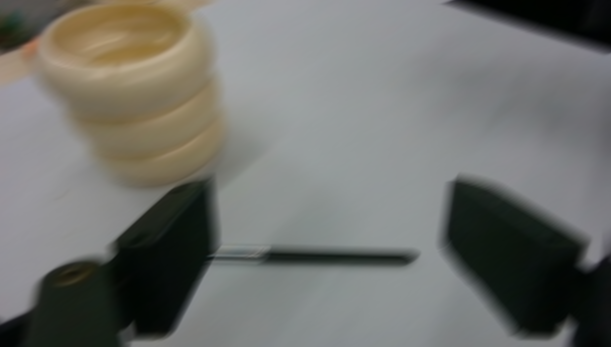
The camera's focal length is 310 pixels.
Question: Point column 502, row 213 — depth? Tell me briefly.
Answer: That's 8 cm.

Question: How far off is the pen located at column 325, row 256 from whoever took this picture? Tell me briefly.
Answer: Roughly 21 cm from the viewpoint.

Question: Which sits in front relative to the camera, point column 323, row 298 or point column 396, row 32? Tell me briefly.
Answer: The nearer one is point column 323, row 298.

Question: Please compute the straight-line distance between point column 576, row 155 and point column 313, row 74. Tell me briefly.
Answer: Approximately 27 cm.

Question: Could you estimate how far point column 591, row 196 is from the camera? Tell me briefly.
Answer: Point column 591, row 196 sits about 27 cm away.

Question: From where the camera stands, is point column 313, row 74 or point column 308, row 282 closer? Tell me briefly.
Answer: point column 308, row 282

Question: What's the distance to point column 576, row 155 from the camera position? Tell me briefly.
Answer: Point column 576, row 155 sits about 30 cm away.

